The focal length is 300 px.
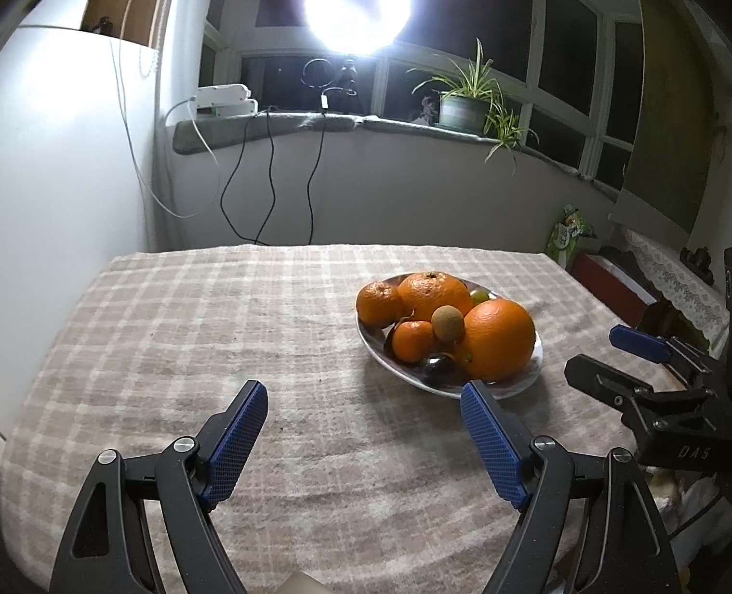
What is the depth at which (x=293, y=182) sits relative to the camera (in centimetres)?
61.8

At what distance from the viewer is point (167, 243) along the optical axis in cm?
62.5

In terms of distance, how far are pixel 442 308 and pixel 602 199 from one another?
114.4 centimetres

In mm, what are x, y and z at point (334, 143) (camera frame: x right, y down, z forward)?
(-70, -343, 596)

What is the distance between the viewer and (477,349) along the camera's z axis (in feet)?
0.678

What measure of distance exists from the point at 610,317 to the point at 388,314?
396 millimetres

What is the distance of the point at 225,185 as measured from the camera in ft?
1.888

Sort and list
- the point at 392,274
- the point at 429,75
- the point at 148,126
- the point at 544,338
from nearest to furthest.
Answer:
the point at 544,338 < the point at 392,274 < the point at 148,126 < the point at 429,75

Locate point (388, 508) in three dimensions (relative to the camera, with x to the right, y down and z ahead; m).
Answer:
(0.014, 0.129, 0.148)

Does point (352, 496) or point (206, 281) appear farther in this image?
point (206, 281)

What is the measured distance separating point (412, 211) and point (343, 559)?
2.406ft

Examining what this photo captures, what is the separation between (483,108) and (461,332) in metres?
0.730

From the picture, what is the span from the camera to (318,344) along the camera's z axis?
267mm

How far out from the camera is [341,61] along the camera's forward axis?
106.7 cm

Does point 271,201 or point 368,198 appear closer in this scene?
point 271,201

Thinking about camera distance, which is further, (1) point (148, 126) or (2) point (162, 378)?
(1) point (148, 126)

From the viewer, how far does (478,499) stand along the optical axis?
0.502 feet

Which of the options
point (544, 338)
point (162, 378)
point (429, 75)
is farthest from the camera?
point (429, 75)

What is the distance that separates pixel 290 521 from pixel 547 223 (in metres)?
1.069

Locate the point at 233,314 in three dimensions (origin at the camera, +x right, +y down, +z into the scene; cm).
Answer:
(-13.7, 1.8, 28.6)

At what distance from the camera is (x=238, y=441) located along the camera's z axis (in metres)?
0.083

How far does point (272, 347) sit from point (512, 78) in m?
1.832

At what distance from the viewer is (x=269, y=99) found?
1122 millimetres
